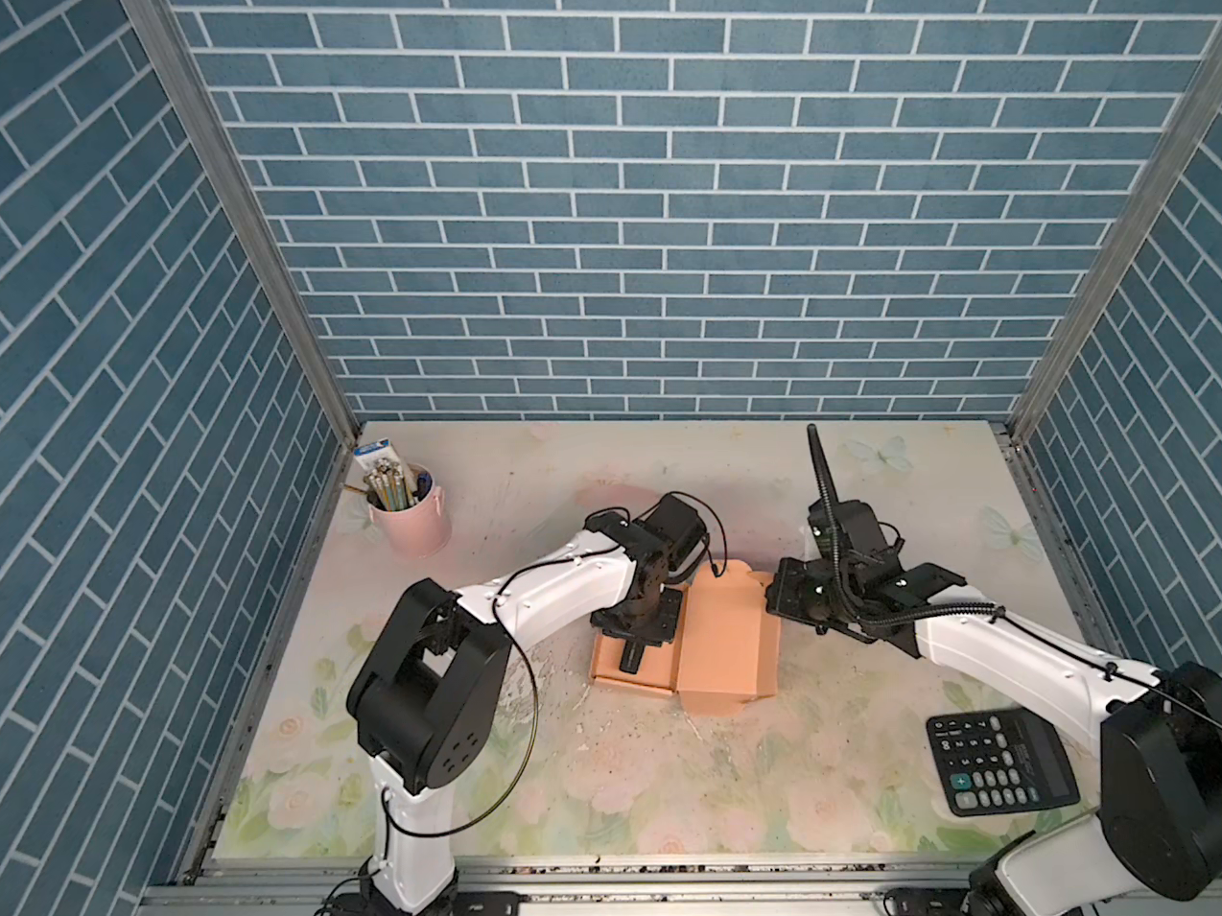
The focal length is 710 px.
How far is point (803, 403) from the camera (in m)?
1.237
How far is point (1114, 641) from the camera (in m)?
1.037
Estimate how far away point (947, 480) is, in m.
1.192
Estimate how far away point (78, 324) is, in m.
0.687
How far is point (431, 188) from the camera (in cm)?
94.1
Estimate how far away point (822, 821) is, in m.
0.830
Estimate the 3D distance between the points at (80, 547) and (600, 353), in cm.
71.4
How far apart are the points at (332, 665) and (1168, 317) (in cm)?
120.2
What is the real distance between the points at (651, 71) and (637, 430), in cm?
56.3
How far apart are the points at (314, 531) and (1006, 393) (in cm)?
119.4
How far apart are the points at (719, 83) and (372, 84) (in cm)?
41.3
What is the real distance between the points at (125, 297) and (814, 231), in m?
0.833
